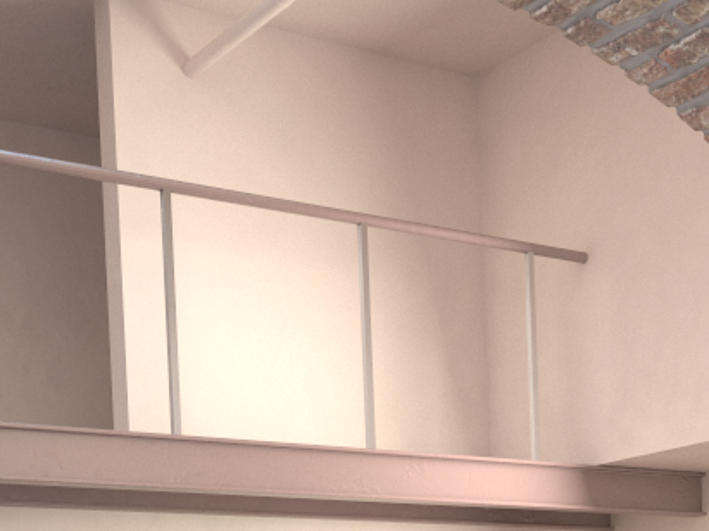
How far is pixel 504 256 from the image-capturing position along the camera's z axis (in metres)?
8.03

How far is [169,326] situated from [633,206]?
2.21 metres

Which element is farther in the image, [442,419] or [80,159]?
[80,159]

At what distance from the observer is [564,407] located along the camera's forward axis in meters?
7.46

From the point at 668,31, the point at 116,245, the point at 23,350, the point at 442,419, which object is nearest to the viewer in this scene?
the point at 668,31

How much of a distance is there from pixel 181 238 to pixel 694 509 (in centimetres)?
267

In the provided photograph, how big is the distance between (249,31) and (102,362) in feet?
8.11

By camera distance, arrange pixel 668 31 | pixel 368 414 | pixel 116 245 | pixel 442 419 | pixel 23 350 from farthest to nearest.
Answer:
pixel 23 350 → pixel 442 419 → pixel 116 245 → pixel 368 414 → pixel 668 31

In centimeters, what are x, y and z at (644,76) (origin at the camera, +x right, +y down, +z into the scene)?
(56, -35, 320)

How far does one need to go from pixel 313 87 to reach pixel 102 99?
3.30 ft

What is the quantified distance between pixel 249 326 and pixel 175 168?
2.39ft

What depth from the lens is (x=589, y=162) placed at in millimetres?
7552

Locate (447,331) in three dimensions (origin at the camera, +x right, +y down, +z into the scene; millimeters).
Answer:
(454, 312, 7969)

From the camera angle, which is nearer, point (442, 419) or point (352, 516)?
point (352, 516)

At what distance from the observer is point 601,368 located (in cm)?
728

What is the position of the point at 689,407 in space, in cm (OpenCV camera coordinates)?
(142, 57, 673)

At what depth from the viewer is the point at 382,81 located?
8.10 m

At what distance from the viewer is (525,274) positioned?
7300 mm

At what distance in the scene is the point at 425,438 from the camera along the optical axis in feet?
25.4

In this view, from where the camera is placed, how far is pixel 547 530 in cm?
789

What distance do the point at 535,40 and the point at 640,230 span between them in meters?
1.24

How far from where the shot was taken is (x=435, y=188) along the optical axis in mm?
8130

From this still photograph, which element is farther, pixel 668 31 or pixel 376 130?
pixel 376 130
